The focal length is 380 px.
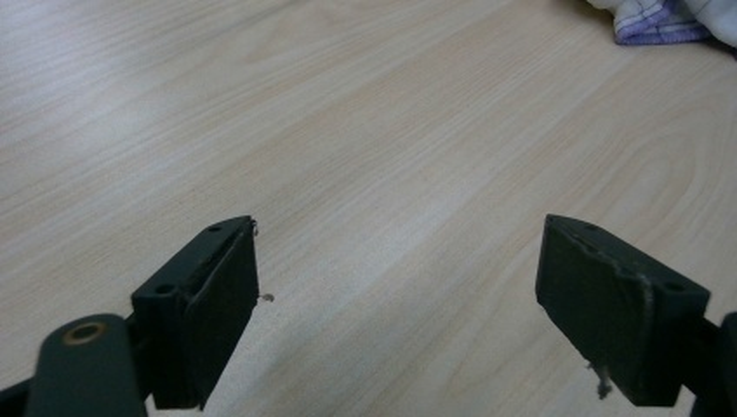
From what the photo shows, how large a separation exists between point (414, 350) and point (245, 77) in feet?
0.50

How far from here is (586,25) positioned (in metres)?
0.23

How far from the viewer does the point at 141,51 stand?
0.20m

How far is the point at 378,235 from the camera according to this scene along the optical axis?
14.7cm

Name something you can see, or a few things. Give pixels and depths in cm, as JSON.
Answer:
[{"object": "cloth", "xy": [661, 21], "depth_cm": 22.5}]

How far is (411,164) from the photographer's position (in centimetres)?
16.7

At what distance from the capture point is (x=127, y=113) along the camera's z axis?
174 mm

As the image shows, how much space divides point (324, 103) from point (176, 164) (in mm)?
72

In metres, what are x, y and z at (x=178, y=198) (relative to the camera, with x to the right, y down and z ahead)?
(-0.077, -0.004, 0.151)

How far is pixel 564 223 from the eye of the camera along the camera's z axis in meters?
0.09

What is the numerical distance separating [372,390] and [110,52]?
20.8 centimetres

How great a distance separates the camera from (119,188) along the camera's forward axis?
15.2 centimetres

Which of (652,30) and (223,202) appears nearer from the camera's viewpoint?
(223,202)

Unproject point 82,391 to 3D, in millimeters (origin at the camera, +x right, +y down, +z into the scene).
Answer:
(-36, 23, 47)

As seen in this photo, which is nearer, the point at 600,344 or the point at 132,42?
the point at 600,344

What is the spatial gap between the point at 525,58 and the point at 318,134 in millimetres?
127

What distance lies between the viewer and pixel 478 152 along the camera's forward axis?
17.2cm

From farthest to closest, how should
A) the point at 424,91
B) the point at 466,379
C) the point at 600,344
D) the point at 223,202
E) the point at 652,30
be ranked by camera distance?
the point at 652,30, the point at 424,91, the point at 223,202, the point at 466,379, the point at 600,344
